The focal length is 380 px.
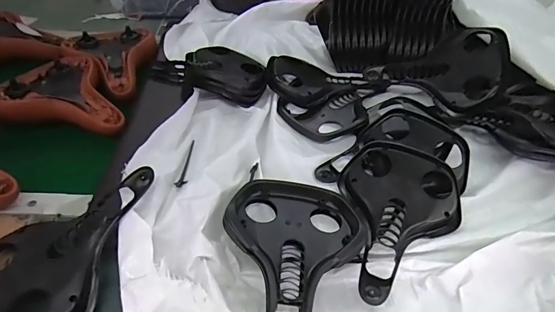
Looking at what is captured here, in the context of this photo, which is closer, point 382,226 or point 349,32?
point 382,226

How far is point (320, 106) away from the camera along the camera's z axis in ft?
2.40

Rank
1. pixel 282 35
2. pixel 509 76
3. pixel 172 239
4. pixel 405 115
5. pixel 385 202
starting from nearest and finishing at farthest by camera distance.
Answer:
pixel 172 239 → pixel 385 202 → pixel 405 115 → pixel 509 76 → pixel 282 35

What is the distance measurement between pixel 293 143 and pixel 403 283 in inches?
10.73

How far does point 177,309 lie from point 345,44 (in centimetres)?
58.6

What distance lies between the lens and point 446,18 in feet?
2.51

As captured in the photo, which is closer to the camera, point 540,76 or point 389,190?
point 389,190

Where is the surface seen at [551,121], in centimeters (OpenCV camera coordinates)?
(46.4, -5.9, 63.8)

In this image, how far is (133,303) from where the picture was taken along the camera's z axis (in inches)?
16.67

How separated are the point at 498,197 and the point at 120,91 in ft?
2.28

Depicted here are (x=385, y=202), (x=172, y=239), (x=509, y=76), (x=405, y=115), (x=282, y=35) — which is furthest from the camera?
(x=282, y=35)

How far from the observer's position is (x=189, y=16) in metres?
0.97

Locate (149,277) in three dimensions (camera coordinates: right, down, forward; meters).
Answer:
(-0.151, 0.144, 0.446)

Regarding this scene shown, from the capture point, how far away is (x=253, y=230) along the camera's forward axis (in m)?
0.48

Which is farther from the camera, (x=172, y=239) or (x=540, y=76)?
(x=540, y=76)

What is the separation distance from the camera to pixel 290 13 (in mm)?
1023

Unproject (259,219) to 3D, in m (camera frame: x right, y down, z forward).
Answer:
(-0.025, 0.087, 0.521)

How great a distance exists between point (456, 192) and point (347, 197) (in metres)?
0.15

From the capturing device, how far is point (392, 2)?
0.77 metres

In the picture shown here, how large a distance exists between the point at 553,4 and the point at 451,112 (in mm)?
349

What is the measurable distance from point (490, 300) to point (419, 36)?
50.4cm

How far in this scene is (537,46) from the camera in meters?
0.73

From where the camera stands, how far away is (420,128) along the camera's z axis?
610 millimetres
